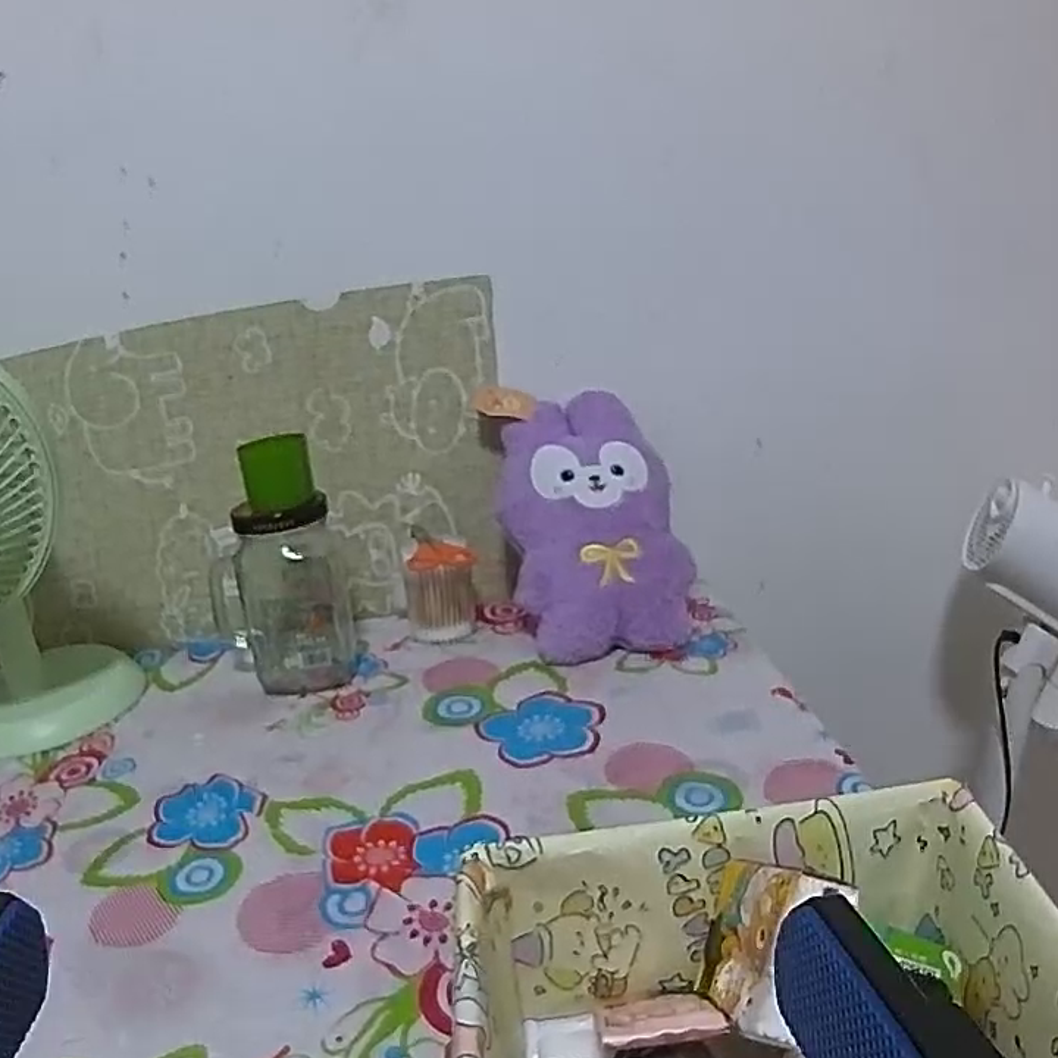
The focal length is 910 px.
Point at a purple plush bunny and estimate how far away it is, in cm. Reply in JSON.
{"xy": [582, 492], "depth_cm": 65.8}
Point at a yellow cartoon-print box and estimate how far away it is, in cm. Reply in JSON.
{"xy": [566, 923], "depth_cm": 31.3}
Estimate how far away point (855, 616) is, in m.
0.813
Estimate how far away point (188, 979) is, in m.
0.403
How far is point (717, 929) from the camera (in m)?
0.292
